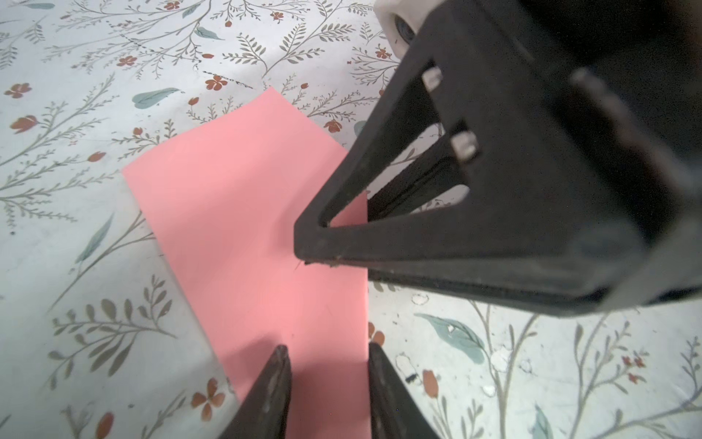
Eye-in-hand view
### What is the up/down distance the TCP must travel in the tool frame to align with the pink paper at pixel (243,212)?
1) down 3.0 cm
2) up 3.0 cm
2)

### The pink paper at pixel (243,212): left or right of the hand?
1) right
2) left
2)

### How far is the pink paper at pixel (243,212) in front of your fingers, counting only the direction they point?
1) 9.1 cm
2) 6.0 cm
2)

